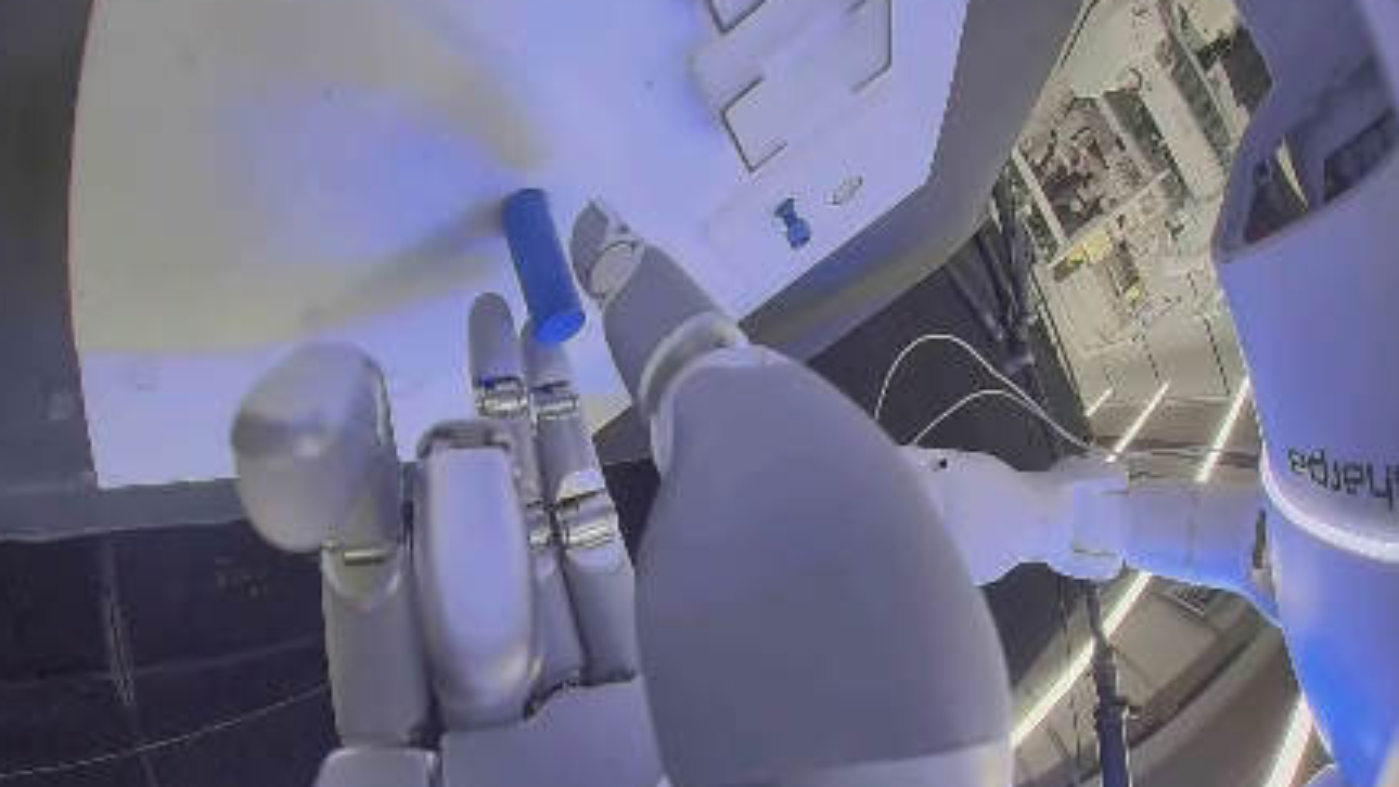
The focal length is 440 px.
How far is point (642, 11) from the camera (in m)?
0.102
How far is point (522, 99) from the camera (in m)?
0.108
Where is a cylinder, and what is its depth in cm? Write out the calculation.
Position in the image: (544, 274)
Endpoints: (521, 193), (564, 340)
Size in the image = √((564 - 521)² + (340 - 193)²) = 153 px
True size ≈ 4.2 cm
Depth = focal length × true size / size in the image = 440 × 4.2 / 153 = 12.1 cm
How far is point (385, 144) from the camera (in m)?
0.095
